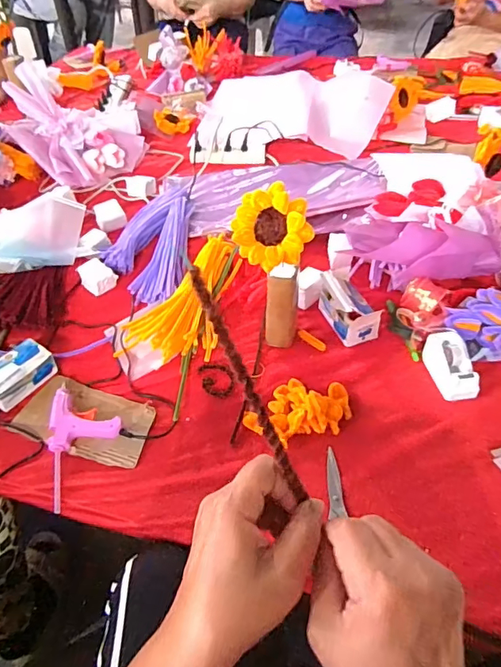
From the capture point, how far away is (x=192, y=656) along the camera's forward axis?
26.9 cm

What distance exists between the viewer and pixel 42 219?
85.9cm

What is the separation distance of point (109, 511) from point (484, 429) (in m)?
0.529

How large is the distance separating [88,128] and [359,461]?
108.1cm

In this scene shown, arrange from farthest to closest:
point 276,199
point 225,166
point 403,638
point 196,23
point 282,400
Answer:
point 196,23, point 225,166, point 282,400, point 276,199, point 403,638

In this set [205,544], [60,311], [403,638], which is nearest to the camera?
[403,638]

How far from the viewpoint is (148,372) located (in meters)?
0.785

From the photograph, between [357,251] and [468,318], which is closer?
[468,318]

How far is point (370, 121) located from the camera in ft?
4.281

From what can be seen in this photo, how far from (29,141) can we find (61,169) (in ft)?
0.505

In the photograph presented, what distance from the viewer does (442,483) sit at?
2.164 ft

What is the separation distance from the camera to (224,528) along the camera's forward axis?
0.284 meters

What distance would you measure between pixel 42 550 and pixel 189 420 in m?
0.613

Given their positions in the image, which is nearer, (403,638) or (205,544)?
(403,638)

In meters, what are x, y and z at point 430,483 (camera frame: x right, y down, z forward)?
(0.240, 0.201, 0.661)

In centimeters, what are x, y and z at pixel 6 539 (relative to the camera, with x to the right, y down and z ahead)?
(-41.7, 35.1, 80.8)

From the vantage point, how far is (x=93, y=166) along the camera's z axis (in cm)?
120.8

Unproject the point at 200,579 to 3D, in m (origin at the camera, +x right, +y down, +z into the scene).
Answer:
(-0.030, 0.142, 0.280)

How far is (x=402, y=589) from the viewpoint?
9.92 inches

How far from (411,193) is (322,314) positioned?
31.6cm

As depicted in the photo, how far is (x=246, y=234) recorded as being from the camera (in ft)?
2.174

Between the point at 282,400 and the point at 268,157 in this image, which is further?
the point at 268,157

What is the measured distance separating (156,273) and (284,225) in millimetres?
352
